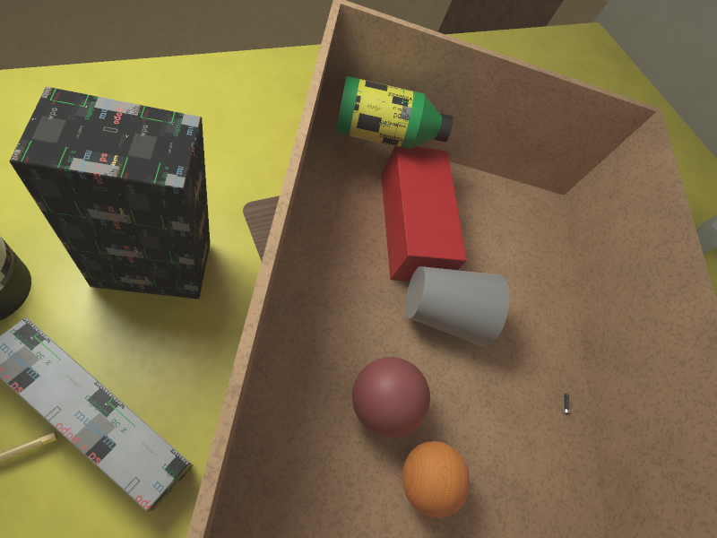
The bottle seen at column 390, row 115 is farther from the camera than the ball seen at column 391, row 397 by 0.099 m.
The cup seen at column 459, row 302 lies at roughly 0.449 m from the camera.
The spot at column 373, row 207 has a depth from the camera of 0.564 m.
In the real scene, the spot at column 364, row 254 and the cup seen at column 459, row 302 are separated by 0.134 m, point to point.
The range from the camera to the spot at column 352, row 348 is 0.473 m.
